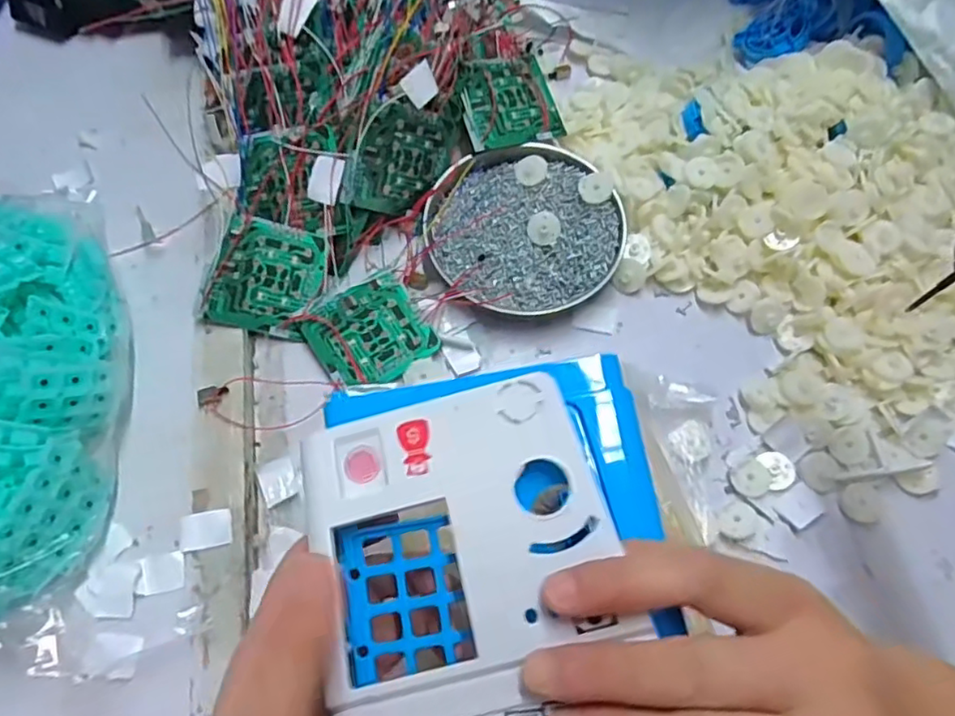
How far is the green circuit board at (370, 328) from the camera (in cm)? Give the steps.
Edges: (322, 368), (413, 304)
Real size ≈ 7.3 cm
Size in the image = √((413 - 322)² + (368 - 304)²) = 111 px
Focal length ≈ 620 px
Depth = focal length × real size / size in the image = 620 × 7.3 / 111 = 40.8 cm
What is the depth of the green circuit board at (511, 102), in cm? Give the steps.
Edges: (462, 113), (553, 97)
Real size ≈ 6.8 cm
Size in the image = √((553 - 462)² + (113 - 97)²) = 92 px
Depth = focal length × real size / size in the image = 620 × 6.8 / 92 = 45.8 cm
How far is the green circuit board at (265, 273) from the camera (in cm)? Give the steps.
Edges: (279, 223), (250, 331)
Real size ≈ 7.4 cm
Size in the image = √((279 - 250)² + (331 - 223)²) = 112 px
Depth = focal length × real size / size in the image = 620 × 7.4 / 112 = 41.0 cm
